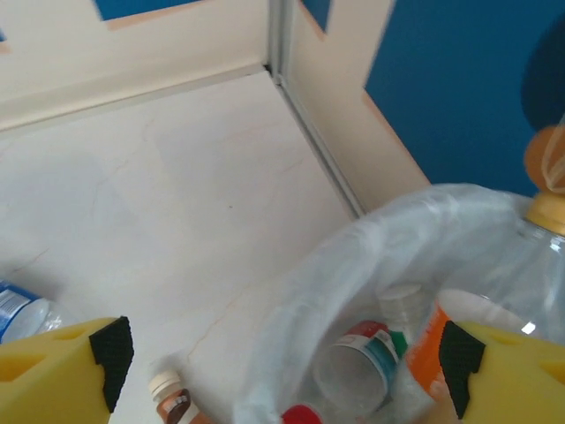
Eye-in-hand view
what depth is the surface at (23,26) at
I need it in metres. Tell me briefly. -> The range from the camera to the surface at (23,26) is 0.452 m.
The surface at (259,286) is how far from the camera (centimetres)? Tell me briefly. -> In camera coordinates, the surface at (259,286) has a depth of 45.5 cm.
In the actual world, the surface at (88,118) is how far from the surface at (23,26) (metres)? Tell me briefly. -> The distance separating the surface at (88,118) and the surface at (23,26) is roughly 0.145 m.
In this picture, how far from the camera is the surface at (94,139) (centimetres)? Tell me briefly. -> The z-distance from the camera to the surface at (94,139) is 54.6 cm.
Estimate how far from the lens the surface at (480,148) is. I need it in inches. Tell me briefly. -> The depth of the surface at (480,148) is 12.2 in.
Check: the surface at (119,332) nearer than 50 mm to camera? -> nope
